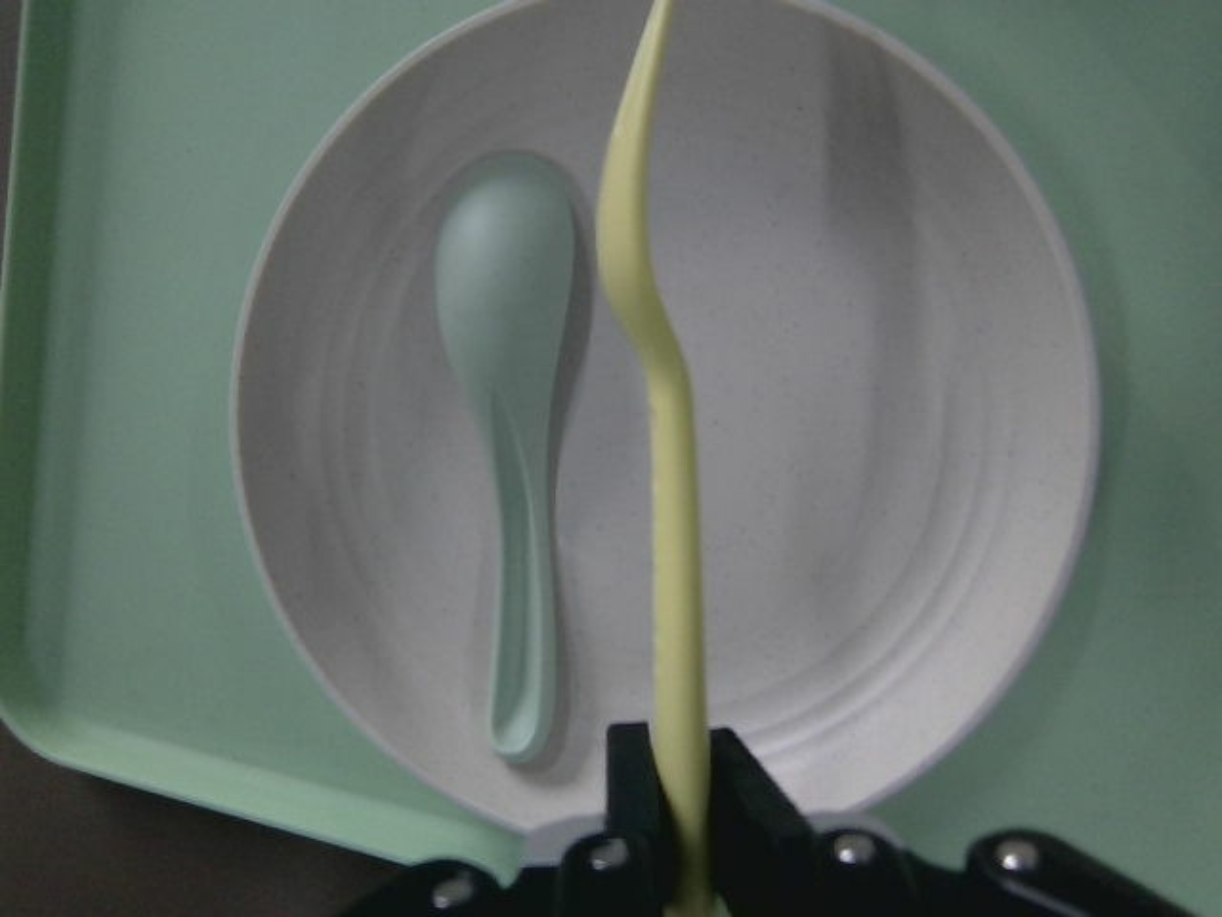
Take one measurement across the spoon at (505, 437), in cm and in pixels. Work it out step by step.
Physical span ≈ 14.5 cm
Endpoints: (505, 153), (505, 757)
Apparent span = 757 − 153 = 604 px
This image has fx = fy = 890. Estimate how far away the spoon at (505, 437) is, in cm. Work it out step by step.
Depth = focal length × physical span / apparent span = 890 × 14.5 / 604 = 21.4 cm
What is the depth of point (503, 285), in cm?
21.6
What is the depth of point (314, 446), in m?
0.222
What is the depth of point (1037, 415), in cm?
18.8
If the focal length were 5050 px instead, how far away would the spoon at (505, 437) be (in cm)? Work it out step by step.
Depth = focal length × physical span / apparent span = 5050 × 14.5 / 604 = 121.2 cm
